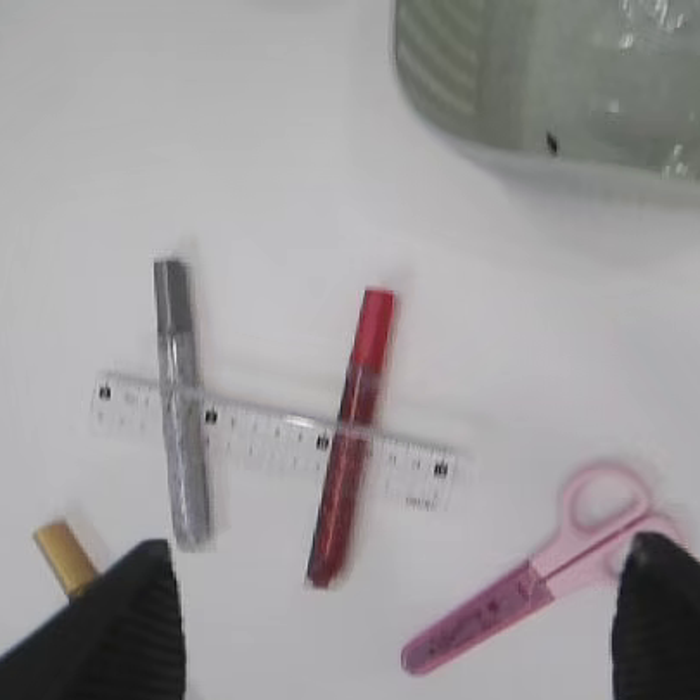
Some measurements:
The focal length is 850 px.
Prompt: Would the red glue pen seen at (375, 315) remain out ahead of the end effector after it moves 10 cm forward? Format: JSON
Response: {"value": true}

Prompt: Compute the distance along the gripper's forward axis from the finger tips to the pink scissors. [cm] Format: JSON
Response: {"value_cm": 17.3}

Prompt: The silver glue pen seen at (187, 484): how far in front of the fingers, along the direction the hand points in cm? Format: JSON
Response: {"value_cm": 21.3}

